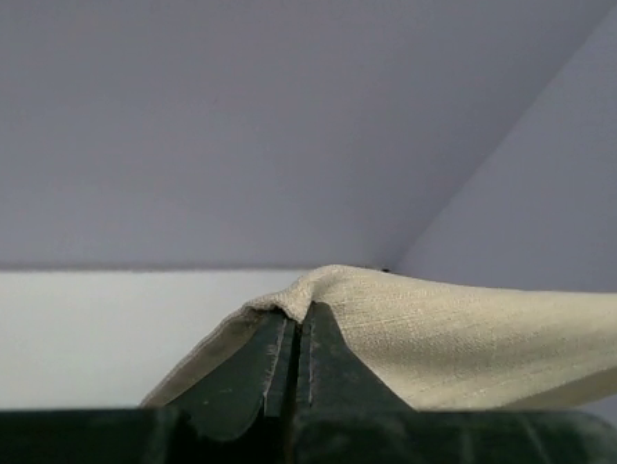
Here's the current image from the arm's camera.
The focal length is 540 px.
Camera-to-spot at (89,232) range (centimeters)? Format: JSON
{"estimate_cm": 76.8}
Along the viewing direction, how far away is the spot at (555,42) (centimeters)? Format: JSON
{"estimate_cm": 84.0}
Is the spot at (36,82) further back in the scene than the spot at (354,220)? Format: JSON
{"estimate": false}
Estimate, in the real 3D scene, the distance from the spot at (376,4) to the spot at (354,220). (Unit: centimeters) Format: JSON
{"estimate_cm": 41.7}
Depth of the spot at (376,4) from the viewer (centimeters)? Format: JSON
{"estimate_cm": 66.9}
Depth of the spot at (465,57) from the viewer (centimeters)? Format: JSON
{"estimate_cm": 79.2}
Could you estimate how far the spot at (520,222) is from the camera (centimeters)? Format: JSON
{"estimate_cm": 93.0}
